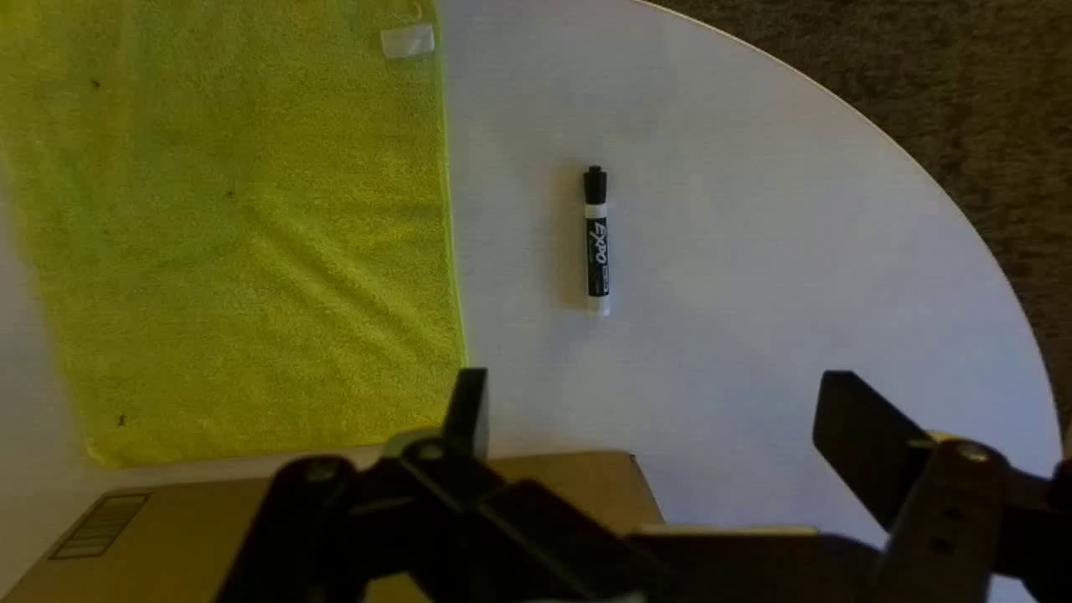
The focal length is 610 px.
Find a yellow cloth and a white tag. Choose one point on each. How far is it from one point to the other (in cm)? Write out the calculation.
Yellow cloth: pixel (251, 209), depth ≈ 46.4 cm
White tag: pixel (408, 39), depth ≈ 43.7 cm
Offset across the image ≈ 17.0 cm
Depth offset = 46.4 - 43.7 = 2.7 cm
Total distance = sqrt(offset across the image^2 + depth offset^2) = sqrt(17.0^2 + 2.7^2) = 17.2 cm
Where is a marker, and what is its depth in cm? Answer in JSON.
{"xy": [597, 250], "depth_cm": 49.1}
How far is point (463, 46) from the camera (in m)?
0.44
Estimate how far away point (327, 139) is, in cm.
45.3
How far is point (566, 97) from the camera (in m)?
0.46
